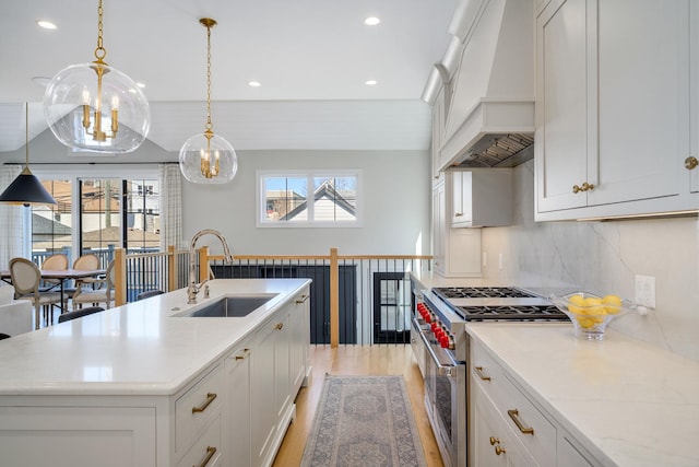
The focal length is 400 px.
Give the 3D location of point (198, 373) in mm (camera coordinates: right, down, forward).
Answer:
(-467, 432, 1237)

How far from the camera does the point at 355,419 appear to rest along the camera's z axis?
2916mm

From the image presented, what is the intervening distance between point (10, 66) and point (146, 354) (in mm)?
4025

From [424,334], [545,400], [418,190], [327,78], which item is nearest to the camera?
[545,400]

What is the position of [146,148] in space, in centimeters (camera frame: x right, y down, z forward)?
(-344, -145, 680)

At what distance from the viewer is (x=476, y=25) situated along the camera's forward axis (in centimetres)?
246

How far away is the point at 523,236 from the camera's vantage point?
2.83 metres

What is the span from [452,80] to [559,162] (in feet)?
7.28

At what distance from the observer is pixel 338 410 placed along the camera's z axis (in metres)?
3.05

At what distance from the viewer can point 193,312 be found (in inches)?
88.9

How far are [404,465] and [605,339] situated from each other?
1.39 metres

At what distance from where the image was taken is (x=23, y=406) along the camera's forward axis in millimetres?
1114

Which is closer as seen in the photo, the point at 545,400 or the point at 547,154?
the point at 545,400

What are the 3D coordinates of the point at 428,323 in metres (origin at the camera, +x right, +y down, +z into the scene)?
(0.49, 0.55, 2.46)

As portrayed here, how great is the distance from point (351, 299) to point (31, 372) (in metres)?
5.27

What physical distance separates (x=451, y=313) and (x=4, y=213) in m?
8.20

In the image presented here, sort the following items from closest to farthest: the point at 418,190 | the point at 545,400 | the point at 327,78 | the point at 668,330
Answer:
1. the point at 545,400
2. the point at 668,330
3. the point at 327,78
4. the point at 418,190

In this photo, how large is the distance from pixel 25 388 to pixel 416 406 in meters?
2.63

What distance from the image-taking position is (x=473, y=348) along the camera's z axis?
1.75 m

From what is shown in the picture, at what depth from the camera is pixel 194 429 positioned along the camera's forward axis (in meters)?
1.24

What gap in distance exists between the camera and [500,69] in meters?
1.91

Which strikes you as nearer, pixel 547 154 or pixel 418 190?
pixel 547 154
